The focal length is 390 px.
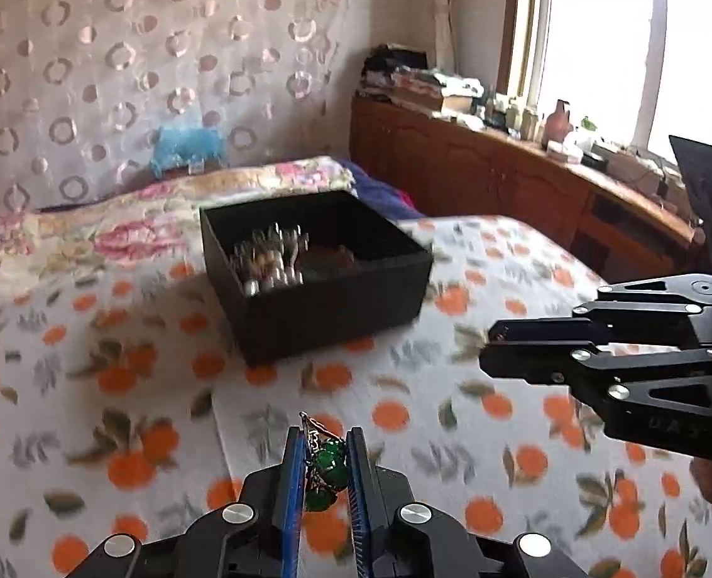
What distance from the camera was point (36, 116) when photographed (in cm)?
125.0

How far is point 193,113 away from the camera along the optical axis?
176.6cm

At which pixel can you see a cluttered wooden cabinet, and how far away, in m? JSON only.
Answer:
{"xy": [484, 174], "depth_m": 1.525}

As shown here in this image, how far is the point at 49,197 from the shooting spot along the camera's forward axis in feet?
4.90

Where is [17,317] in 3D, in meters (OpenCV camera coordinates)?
(-0.282, 0.012, 0.233)

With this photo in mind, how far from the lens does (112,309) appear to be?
0.25 metres

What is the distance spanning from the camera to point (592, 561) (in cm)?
13.5

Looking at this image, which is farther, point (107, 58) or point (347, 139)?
point (347, 139)

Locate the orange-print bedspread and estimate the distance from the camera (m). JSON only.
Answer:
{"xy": [125, 418], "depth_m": 0.179}

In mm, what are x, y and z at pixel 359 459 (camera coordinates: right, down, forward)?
(1, 46, 97)

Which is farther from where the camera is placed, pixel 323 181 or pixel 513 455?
pixel 323 181

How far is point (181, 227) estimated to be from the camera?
1008mm

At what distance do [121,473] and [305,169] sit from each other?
1394 millimetres

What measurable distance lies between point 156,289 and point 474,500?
26.9 cm

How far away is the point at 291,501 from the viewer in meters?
0.08

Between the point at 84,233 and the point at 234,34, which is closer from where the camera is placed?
the point at 84,233

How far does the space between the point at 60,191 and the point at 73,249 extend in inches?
40.23

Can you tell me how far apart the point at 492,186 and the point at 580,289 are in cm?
126.1

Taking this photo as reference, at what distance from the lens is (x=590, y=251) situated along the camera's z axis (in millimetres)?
1277

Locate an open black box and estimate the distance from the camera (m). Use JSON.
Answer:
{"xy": [320, 318], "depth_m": 0.227}
